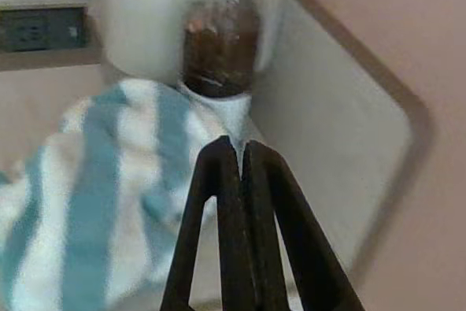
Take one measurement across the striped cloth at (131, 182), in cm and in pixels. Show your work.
Real span ~ 19.8 cm
Opposite edges: (0, 287), (215, 116)
Span in the image = sqrt((215 - 0)**2 + (287 - 116)**2) = 275 px
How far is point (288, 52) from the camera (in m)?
0.45
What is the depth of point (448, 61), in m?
0.31
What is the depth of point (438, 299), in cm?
35.5
